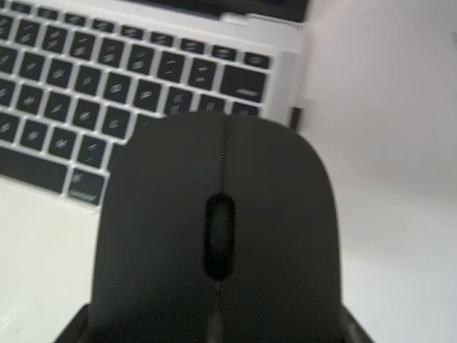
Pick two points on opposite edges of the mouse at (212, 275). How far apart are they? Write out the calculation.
Real size ≈ 5.2 cm
Endpoints: (93, 275), (340, 275)
Size in pixels = 340 - 93 = 247 px
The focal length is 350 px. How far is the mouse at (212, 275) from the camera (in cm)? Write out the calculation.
Distance = focal length × real size / size in pixels = 350 × 5.2 / 247 = 7.4 cm
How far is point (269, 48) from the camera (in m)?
0.202
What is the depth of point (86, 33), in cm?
21.8
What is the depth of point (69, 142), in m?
0.210
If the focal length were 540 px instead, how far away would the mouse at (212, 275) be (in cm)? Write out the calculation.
Distance = focal length × real size / size in pixels = 540 × 5.2 / 247 = 11.4 cm
